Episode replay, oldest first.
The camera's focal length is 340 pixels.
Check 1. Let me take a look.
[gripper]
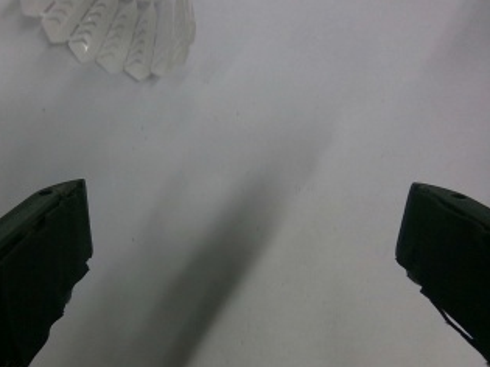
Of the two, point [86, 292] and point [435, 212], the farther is point [86, 292].
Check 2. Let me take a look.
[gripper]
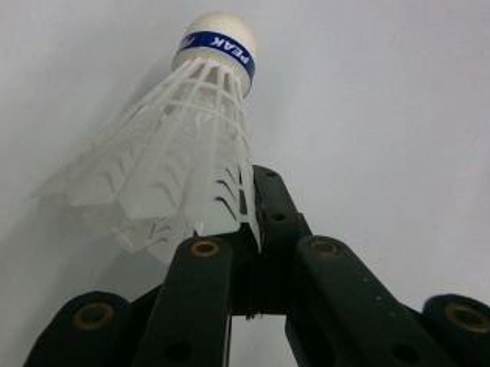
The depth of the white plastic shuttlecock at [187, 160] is 93 millimetres.
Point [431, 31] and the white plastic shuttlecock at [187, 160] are 154 millimetres apart.
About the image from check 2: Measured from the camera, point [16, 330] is 118 millimetres away.
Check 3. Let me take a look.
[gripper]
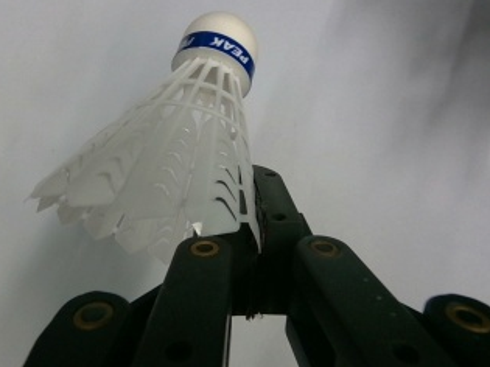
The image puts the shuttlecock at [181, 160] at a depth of 91 millimetres.
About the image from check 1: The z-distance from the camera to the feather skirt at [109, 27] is 134 millimetres.
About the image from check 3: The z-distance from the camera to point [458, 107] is 239 millimetres.
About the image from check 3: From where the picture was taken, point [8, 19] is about 196 millimetres away.
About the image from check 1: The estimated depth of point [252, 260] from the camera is 144 millimetres.
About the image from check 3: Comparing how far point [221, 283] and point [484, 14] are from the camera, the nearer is point [221, 283].
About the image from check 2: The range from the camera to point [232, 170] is 94 millimetres.
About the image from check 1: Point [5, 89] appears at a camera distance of 123 millimetres.
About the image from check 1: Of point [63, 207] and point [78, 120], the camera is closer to point [63, 207].
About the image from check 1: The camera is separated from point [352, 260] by 156 millimetres.
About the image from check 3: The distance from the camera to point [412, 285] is 218 millimetres.
